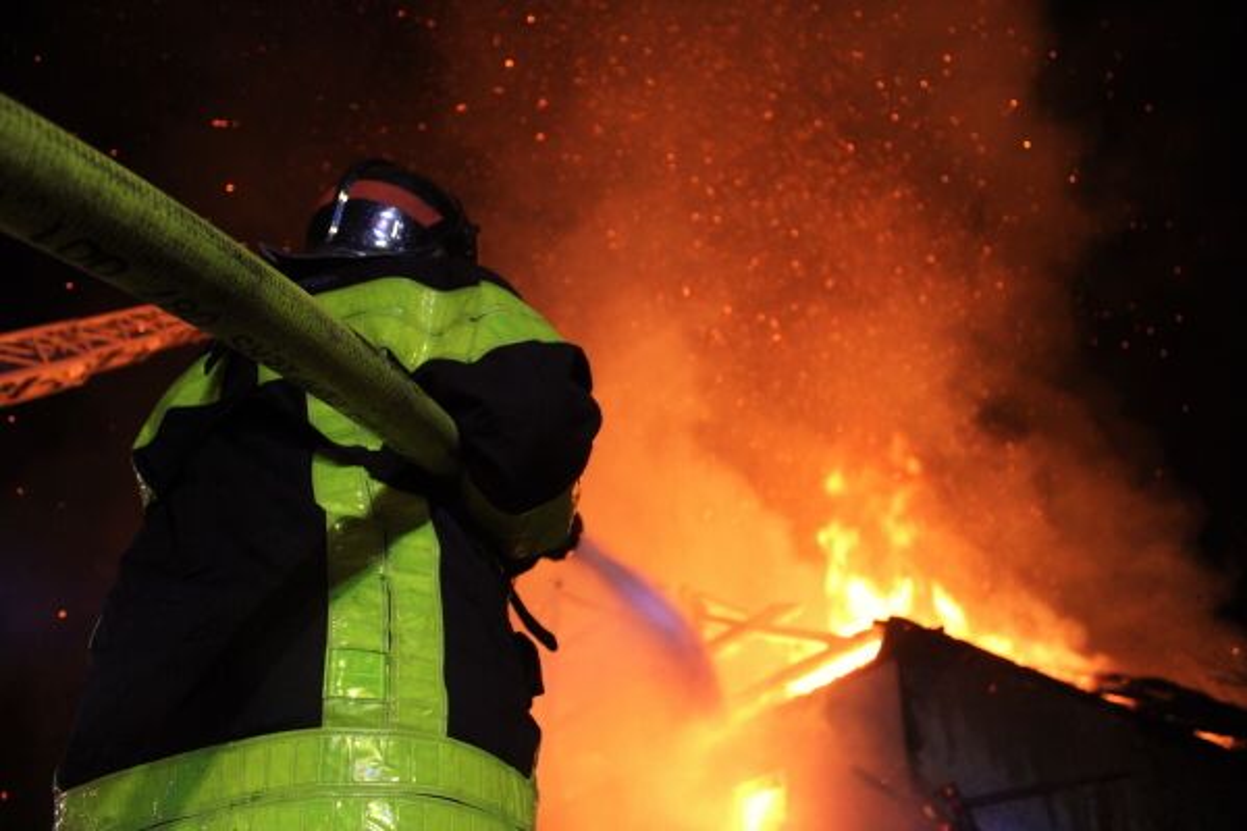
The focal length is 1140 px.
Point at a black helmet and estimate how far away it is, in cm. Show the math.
Pixel: (385, 217)
Edge pixels: (264, 250), (466, 215)
Apparent size = √((466 − 264)² + (250 − 215)²) = 205 px
Real size ≈ 31.4 cm
Depth = focal length × real size / apparent size = 1140 × 31.4 / 205 = 174.6 cm
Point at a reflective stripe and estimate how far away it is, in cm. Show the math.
Pixel: (379, 603)
Edge pixels: (329, 416), (395, 728)
Apparent size = √((395 − 329)² + (728 − 416)²) = 319 px
Real size ≈ 32.4 cm
Depth = focal length × real size / apparent size = 1140 × 32.4 / 319 = 115.8 cm
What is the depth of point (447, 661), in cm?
116.5
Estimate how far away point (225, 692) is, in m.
1.116
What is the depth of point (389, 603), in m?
1.167
